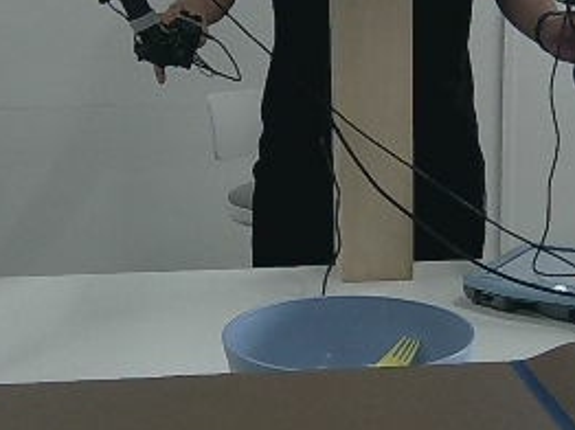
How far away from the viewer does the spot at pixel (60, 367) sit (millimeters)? Its depth is about 1012 mm.
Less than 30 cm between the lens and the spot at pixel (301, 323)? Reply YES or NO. NO
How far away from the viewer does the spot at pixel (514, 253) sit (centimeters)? Close to 129.4 cm.
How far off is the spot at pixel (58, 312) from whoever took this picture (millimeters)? It's about 1199 mm away.
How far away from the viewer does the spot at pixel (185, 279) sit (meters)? Around 1.328 m.
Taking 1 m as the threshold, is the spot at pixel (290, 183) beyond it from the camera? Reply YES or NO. YES
